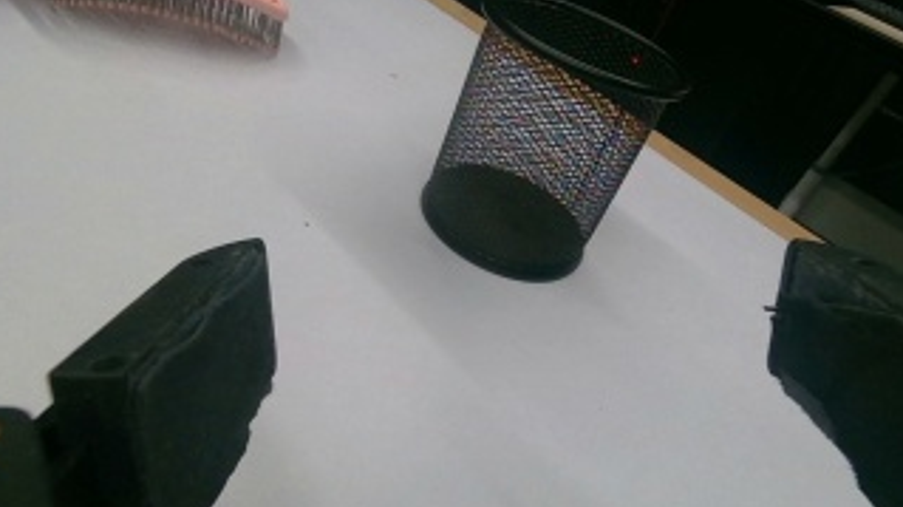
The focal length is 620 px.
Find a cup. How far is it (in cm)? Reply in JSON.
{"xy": [570, 92], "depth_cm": 21.9}
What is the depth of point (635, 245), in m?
0.326
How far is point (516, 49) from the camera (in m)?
0.222
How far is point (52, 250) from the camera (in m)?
0.195
